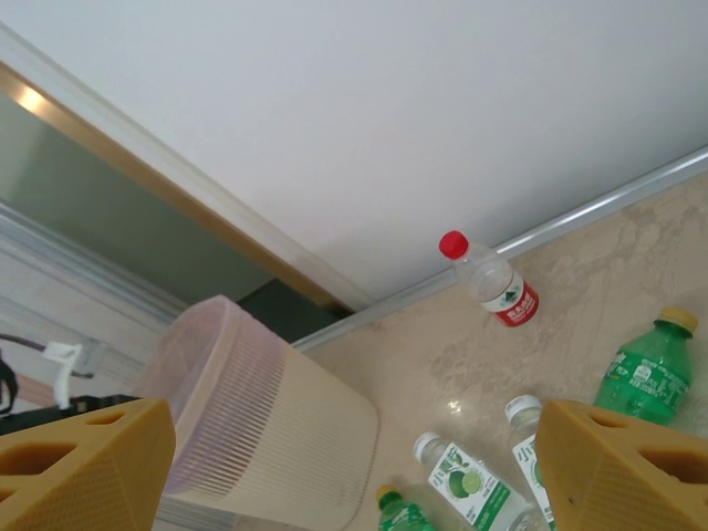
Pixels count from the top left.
L/R of the green bottle near (645, 386) w.r.t. gripper: right
end effector advance needed to reach the cap near (454, 246): 39 cm
the cap near (454, 246) L-R distance from jaws: right 11 cm
